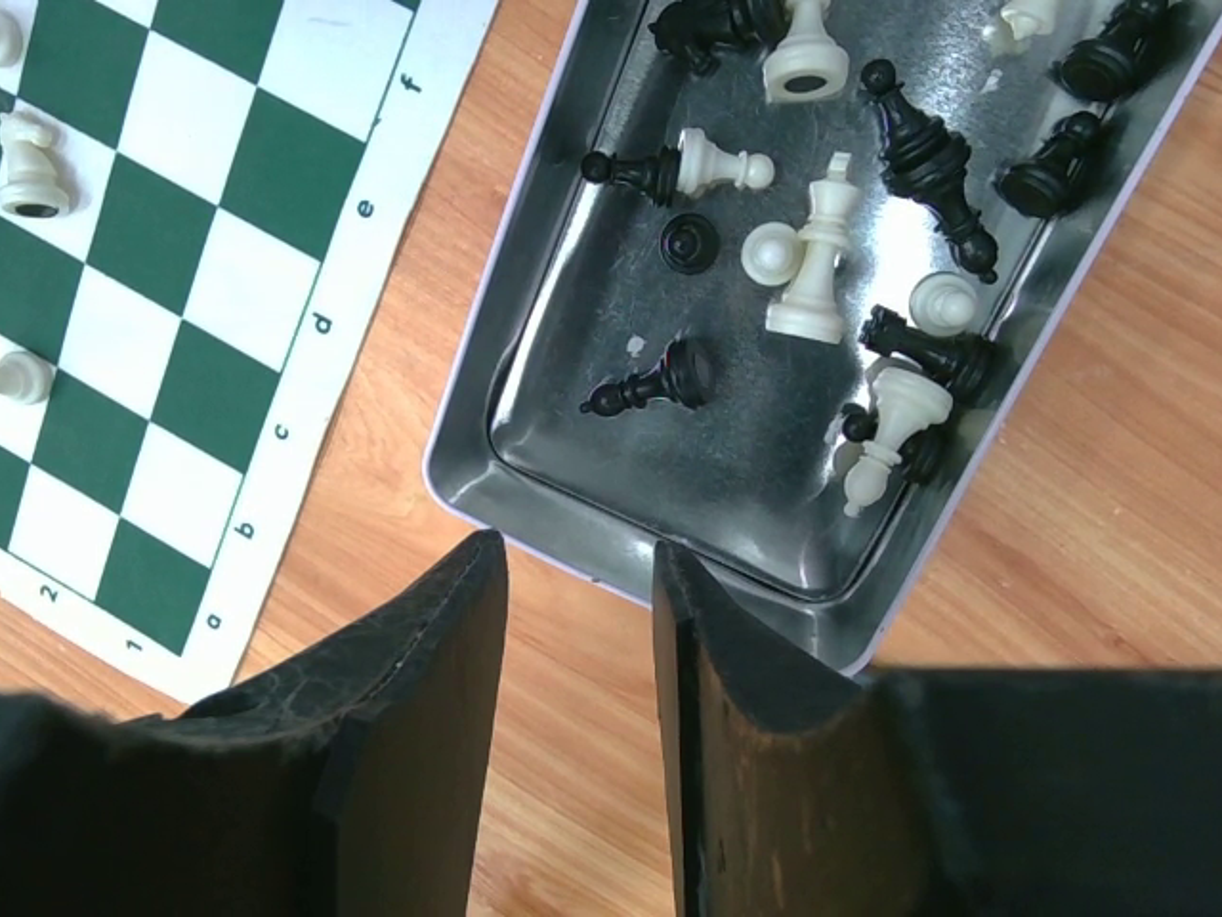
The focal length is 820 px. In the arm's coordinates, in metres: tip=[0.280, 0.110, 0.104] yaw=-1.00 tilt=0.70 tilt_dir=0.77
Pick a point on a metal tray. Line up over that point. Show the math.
Metal tray: pixel (709, 478)
Going straight down, the gripper lands at: (642, 457)
Error right in the image: about 0.019 m
Error up in the image: about -0.005 m
Image right, in the arm's axes = (cos(yaw), sin(yaw)) = (cos(-1.00), sin(-1.00)) = (0.540, -0.841)
Image up, in the arm's axes = (-sin(yaw), cos(yaw)) = (0.841, 0.540)
Move = error right * image right + error up * image up = 0.019 * (0.540, -0.841) + (-0.005) * (0.841, 0.540) = (0.006, -0.019) m
Target = tip + move = (0.280, 0.110) + (0.006, -0.019) = (0.286, 0.091) m
Distance to move = sqrt(0.006^2 + (-0.019)^2) = 0.01992 m
Lined up before moving (within 0.02 m)? 0.01992 < 0.02, so yes
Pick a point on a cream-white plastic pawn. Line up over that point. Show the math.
Cream-white plastic pawn: pixel (911, 400)
Going straight down, the gripper lands at: (642, 457)
Error right in the image: about 0.069 m
Error up in the image: about 0.020 m
Image right, in the arm's axes = (cos(yaw), sin(yaw)) = (cos(-1.00), sin(-1.00)) = (0.540, -0.841)
Image up, in the arm's axes = (-sin(yaw), cos(yaw)) = (0.841, 0.540)
Move = error right * image right + error up * image up = 0.069 * (0.540, -0.841) + 0.020 * (0.841, 0.540) = (0.054, -0.047) m
Target = tip + move = (0.280, 0.110) + (0.054, -0.047) = (0.334, 0.063) m
Distance to move = sqrt(0.054^2 + (-0.047)^2) = 0.072 m
Lined up before moving (within 0.02 m)? 0.072 >= 0.02, so no
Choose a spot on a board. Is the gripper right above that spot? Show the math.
Board: pixel (249, 115)
Going straight down, the gripper lands at: (642, 457)
Error right in the image: about -0.115 m
Error up in the image: about 0.098 m
Image right, in the arm's axes = (cos(yaw), sin(yaw)) = (cos(-1.00), sin(-1.00)) = (0.540, -0.841)
Image up, in the arm's axes = (-sin(yaw), cos(yaw)) = (0.841, 0.540)
Move = error right * image right + error up * image up = -0.115 * (0.540, -0.841) + 0.098 * (0.841, 0.540) = (0.020, 0.150) m
Target = tip + move = (0.280, 0.110) + (0.020, 0.150) = (0.300, 0.260) m
Distance to move = sqrt(0.020^2 + 0.150^2) = 0.151 m
Lined up (within 0.02 m)? 0.151 >= 0.02, so no
